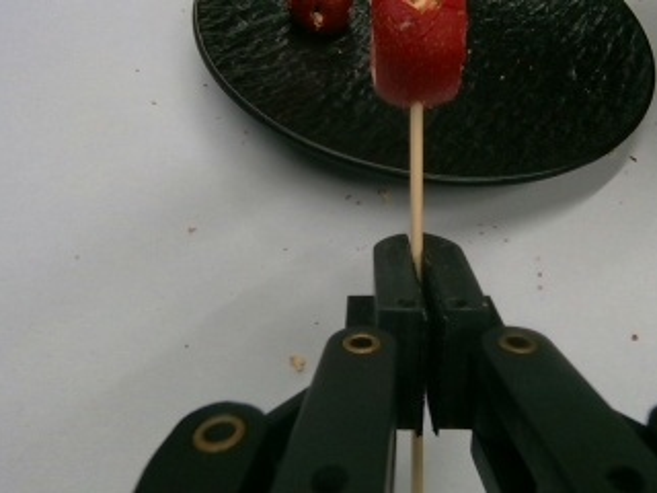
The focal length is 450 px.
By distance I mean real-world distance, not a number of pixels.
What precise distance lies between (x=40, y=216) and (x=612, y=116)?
22.1cm

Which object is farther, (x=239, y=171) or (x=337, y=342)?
(x=239, y=171)

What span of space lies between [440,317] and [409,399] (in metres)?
0.016

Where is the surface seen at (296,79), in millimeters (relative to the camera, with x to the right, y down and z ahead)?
(-13, -70, 187)

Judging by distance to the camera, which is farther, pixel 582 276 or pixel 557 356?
pixel 582 276

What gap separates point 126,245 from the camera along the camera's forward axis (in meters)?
0.159

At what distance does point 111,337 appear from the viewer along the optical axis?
142mm

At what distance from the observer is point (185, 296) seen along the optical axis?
14.9 centimetres

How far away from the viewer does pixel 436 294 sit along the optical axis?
7.9 centimetres

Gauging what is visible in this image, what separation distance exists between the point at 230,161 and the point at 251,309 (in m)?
0.065

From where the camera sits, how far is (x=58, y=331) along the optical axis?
5.64 inches

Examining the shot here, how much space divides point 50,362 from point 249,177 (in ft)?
0.289

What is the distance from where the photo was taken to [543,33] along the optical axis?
21.4 centimetres

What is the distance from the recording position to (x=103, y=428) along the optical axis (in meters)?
0.128

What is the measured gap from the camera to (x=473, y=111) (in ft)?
0.601

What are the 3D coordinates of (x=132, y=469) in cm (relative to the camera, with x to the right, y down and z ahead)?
(-5.2, 5.9, 12.3)

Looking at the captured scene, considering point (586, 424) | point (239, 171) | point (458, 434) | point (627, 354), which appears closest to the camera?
point (586, 424)

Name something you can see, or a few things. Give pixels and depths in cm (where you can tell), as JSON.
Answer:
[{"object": "skewer", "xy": [417, 175]}, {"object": "plate", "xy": [549, 93], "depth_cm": 18.9}]
